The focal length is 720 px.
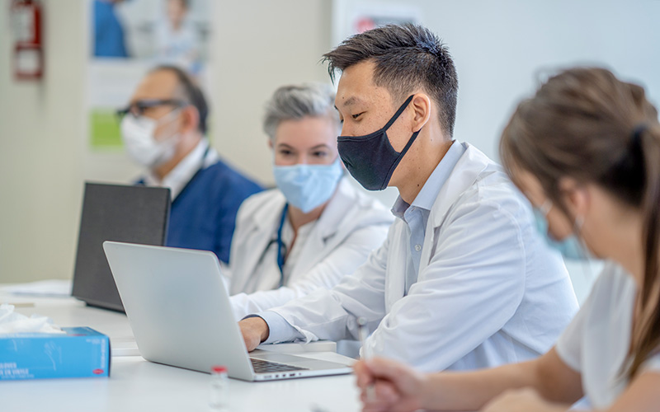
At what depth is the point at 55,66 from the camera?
3.63 metres

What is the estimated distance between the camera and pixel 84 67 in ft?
11.0

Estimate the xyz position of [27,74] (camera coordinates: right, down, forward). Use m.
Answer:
(-1.61, -0.70, 3.83)

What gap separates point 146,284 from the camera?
4.55 feet

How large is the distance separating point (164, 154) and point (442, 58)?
73.0 inches

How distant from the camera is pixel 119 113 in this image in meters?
3.35

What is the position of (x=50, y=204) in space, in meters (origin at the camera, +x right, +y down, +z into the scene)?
(-1.48, -0.01, 3.80)

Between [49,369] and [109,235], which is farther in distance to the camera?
[109,235]

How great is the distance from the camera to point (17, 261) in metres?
4.22

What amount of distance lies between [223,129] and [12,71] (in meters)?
1.60

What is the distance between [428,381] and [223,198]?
81.8 inches

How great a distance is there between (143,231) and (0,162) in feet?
8.35

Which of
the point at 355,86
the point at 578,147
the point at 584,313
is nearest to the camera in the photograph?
the point at 578,147

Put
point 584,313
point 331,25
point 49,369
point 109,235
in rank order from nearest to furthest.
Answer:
point 584,313 < point 49,369 < point 109,235 < point 331,25

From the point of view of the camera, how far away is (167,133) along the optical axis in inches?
130

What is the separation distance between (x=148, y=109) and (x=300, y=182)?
1276 mm

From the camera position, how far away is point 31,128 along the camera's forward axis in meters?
3.95

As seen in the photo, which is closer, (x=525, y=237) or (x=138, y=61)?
(x=525, y=237)

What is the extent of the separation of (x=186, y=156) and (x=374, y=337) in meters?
2.04

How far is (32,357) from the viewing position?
1312 mm

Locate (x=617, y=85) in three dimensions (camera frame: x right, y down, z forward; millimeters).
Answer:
(371, -156, 928)

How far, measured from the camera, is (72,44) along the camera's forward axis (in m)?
3.47
